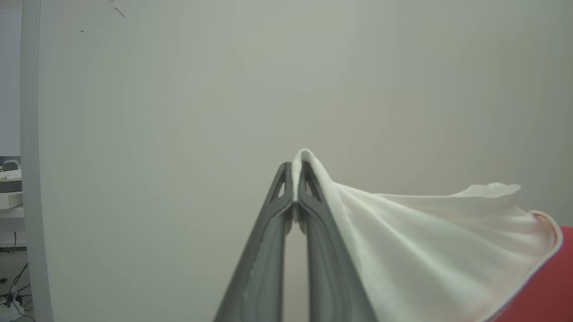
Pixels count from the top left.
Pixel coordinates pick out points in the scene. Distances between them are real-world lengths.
range the spot at pixel (193, 78) to the spot at pixel (207, 237): 201 mm
3D dist the spot at pixel (195, 258) to the spot at pixel (94, 186): 152 mm
the spot at pixel (250, 180) depth from viewpoint: 280 mm
distance the spot at pixel (442, 38) to the spot at pixel (49, 96): 532 mm
farther from lens, the spot at pixel (49, 96) or the spot at pixel (442, 38): the spot at pixel (442, 38)
